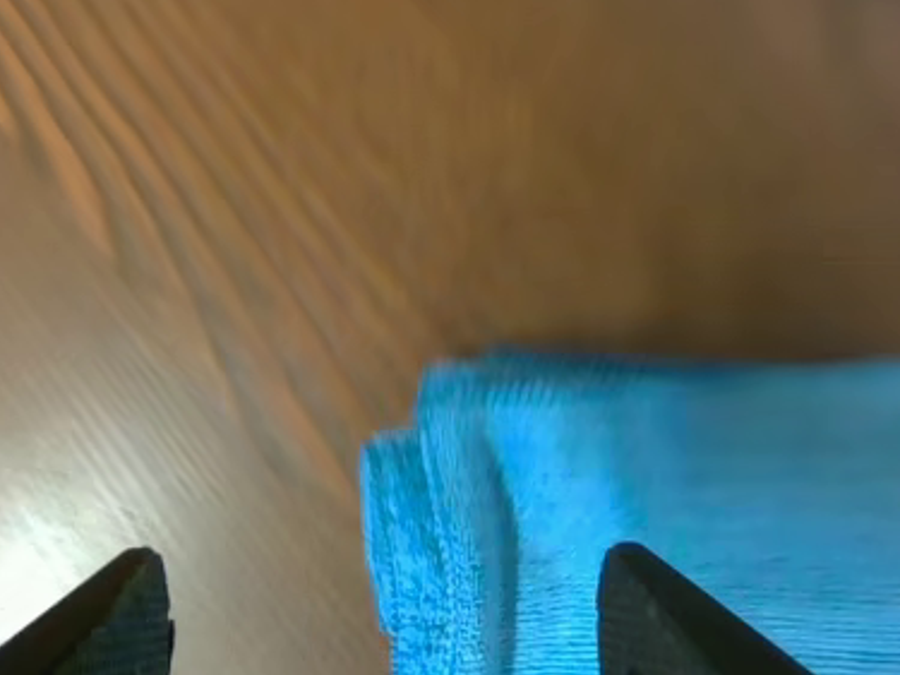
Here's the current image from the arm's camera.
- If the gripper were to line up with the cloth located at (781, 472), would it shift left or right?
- Right.
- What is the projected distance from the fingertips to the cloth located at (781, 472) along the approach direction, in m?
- 0.093 meters.
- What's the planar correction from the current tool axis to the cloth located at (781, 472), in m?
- 0.104 meters to the right, 0.046 meters down.
